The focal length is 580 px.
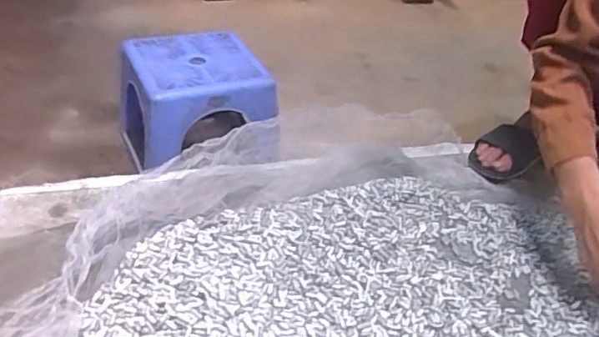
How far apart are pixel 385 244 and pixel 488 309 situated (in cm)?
15.1

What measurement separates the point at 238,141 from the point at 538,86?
0.43 m

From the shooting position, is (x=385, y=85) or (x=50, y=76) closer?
(x=50, y=76)

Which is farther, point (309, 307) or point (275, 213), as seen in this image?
point (275, 213)

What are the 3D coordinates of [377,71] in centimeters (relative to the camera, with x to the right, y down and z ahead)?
(20.6, -25.7, 152.3)

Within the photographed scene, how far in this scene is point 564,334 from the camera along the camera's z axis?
69.3cm

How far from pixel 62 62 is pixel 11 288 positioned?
84.1 cm

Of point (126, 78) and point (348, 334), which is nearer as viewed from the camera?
point (348, 334)

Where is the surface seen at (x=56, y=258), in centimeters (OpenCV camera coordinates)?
(-29.5, 10.9, 70.0)

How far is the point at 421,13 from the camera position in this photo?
6.527 feet

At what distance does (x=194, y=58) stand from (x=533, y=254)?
0.63 m

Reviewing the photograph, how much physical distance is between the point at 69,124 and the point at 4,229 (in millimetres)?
474

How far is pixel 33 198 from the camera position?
0.78 m

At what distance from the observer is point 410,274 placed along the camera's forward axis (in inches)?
29.03

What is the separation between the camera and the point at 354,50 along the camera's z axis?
5.249 feet

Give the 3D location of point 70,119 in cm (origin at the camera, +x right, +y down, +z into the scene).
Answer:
(-46.8, -10.0, 117.9)

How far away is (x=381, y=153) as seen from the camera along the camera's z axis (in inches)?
35.55

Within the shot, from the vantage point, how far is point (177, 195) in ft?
2.58

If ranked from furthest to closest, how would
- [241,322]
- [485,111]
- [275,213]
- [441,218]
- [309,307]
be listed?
1. [485,111]
2. [441,218]
3. [275,213]
4. [309,307]
5. [241,322]

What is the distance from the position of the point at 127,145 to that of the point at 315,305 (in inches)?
23.96

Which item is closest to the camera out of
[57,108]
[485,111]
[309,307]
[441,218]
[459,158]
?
[309,307]

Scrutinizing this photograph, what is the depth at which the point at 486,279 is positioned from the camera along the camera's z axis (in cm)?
75.1

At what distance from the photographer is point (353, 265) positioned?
71.9cm
